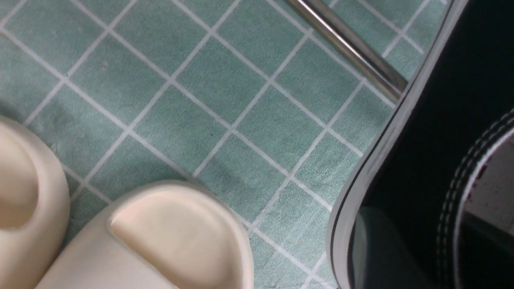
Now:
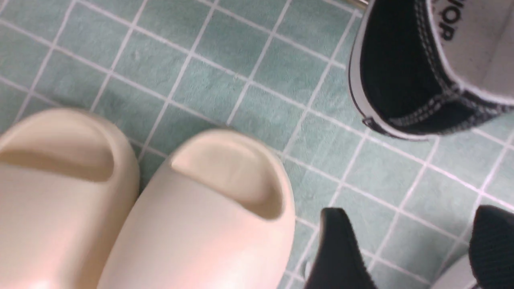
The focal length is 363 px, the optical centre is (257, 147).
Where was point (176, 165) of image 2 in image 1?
[116, 222]
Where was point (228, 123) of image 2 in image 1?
[195, 175]
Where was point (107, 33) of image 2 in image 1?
[71, 32]
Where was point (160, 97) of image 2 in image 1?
[119, 124]
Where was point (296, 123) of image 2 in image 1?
[275, 191]
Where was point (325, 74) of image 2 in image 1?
[317, 141]
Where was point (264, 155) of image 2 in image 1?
[230, 228]
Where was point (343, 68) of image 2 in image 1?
[341, 140]
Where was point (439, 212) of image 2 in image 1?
out of view
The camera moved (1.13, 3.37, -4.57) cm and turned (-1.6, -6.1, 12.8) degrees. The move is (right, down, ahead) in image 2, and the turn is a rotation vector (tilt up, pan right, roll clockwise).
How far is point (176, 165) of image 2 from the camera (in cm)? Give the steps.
Match in image 1: (116, 222)
Lens distortion: small
Without the rotation = (116, 222) rotated by (1.6, 6.1, -12.8) degrees = (177, 233)
Shift in y = 233 − 165 = 68 px
Pixels from centre = 233 − 147 = 86 px
Depth = (focal length × move down − pixels from centre × move ahead) / shift = (363 × 3.37 − 86 × (-4.57)) / 68 = (1223.31 − (-393.02)) / 68 = 1616.33 / 68 = 23.8 cm
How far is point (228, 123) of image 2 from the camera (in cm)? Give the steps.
Match in image 1: (195, 175)
Lens distortion: small
Without the rotation = (195, 175) rotated by (1.6, 6.1, -12.8) degrees = (240, 173)
Shift in y = 173 − 123 = 50 px
Pixels from centre = 173 − 147 = 26 px
Depth = (focal length × move down − pixels from centre × move ahead) / shift = (363 × 3.37 − 26 × (-4.57)) / 50 = (1223.31 − (-118.82)) / 50 = 1342.13 / 50 = 26.8 cm
